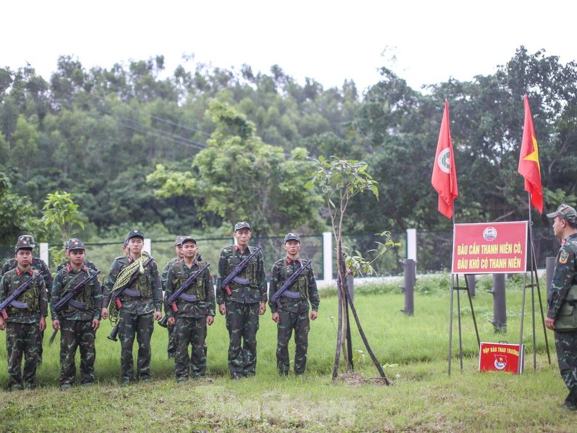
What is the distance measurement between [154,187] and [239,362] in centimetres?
2790

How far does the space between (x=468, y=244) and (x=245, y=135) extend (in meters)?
17.0

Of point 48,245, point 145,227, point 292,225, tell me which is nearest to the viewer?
point 48,245

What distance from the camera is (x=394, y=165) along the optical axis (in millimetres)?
21759

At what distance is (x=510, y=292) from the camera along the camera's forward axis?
14.4 meters

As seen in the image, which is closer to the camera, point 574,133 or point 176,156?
point 574,133

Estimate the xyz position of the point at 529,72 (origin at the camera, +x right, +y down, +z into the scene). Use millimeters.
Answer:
(7072, -4237, 19500)

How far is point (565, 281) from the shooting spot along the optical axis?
6369 millimetres

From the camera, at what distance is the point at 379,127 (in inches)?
920

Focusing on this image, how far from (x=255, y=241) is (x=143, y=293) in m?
7.65

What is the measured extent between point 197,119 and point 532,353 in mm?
35355

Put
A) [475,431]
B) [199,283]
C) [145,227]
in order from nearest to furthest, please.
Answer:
1. [475,431]
2. [199,283]
3. [145,227]

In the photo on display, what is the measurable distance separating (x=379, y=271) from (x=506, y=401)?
422 inches

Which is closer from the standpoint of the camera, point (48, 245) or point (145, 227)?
point (48, 245)

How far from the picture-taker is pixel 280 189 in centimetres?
2309

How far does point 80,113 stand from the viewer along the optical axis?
36.2 meters

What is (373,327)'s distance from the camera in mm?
11014

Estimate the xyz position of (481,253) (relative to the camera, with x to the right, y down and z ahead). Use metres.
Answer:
(2.32, 0.44, 7.95)

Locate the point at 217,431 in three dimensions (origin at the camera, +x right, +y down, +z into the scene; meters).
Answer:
(-0.65, 1.97, 6.02)

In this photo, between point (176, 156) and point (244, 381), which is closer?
point (244, 381)

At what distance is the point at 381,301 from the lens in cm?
1408

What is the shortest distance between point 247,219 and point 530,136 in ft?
53.2

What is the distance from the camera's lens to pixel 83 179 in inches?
1360
